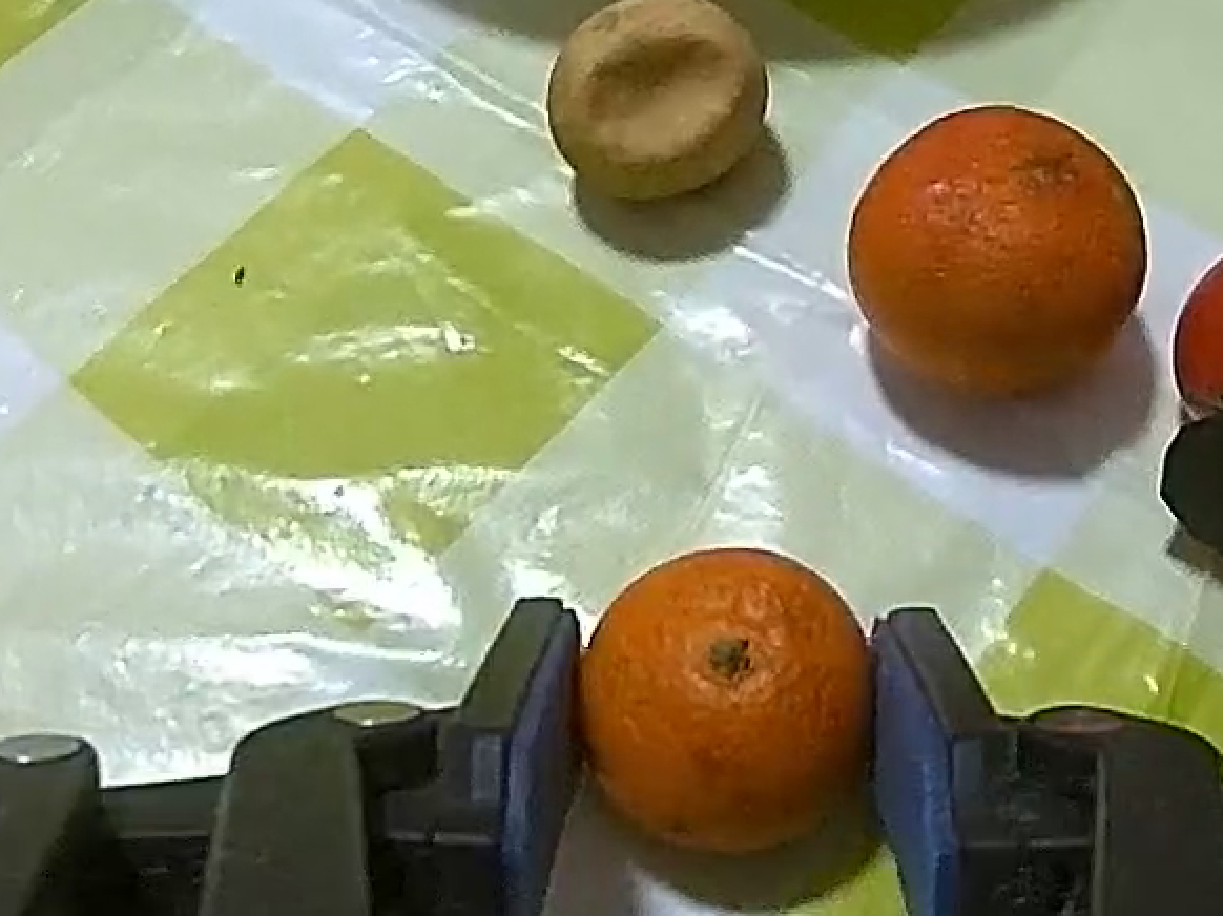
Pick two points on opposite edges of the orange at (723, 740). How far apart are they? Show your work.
Actual span: about 2.9 cm
Edge pixels: (723, 549), (723, 851)
Span in pixels = 851 - 549 = 302 px
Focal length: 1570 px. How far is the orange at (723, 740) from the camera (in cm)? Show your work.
Depth = focal length * actual span / span in pixels = 1570 * 2.9 / 302 = 15.1 cm
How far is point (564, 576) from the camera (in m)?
0.176
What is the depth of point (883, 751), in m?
0.137
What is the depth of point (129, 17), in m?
0.230
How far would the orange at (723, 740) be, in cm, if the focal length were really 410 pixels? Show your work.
Depth = focal length * actual span / span in pixels = 410 * 2.9 / 302 = 3.9 cm
